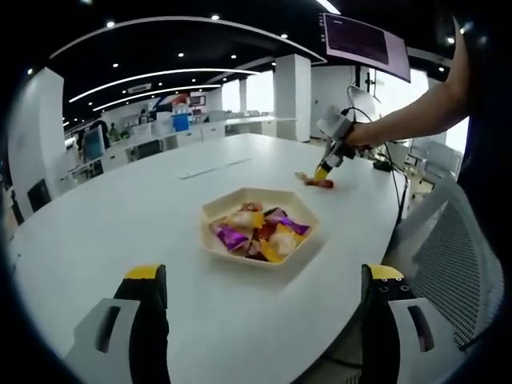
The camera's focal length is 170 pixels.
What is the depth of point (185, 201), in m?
0.40
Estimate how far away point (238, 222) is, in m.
0.28
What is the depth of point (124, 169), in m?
0.71
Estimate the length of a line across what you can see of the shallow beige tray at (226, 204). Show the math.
Physical size ≈ 19.7 cm
Edges: (201, 221), (312, 233)
Apparent size = √((312 − 201)² + (233 − 221)²) = 112 px
